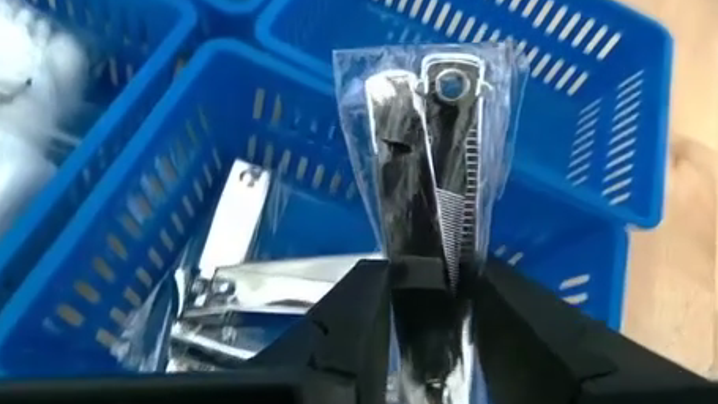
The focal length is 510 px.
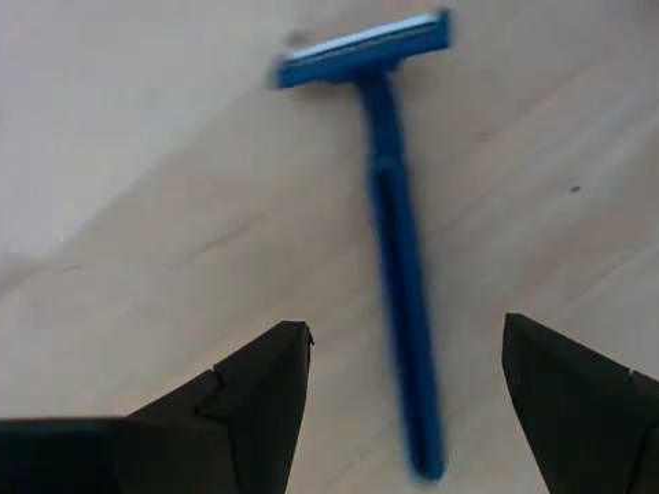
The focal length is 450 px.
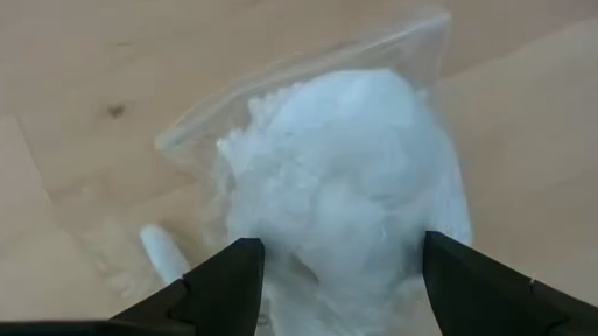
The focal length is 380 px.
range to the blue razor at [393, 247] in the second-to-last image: 114 mm
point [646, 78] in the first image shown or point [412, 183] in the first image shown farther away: point [646, 78] in the first image shown
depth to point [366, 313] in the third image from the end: 76 mm
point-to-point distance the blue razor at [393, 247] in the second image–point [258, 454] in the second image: 61 mm
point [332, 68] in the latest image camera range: 124 mm
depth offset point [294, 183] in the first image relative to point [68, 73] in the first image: 31 mm
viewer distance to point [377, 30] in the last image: 123 mm
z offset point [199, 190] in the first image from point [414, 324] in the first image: 83 mm
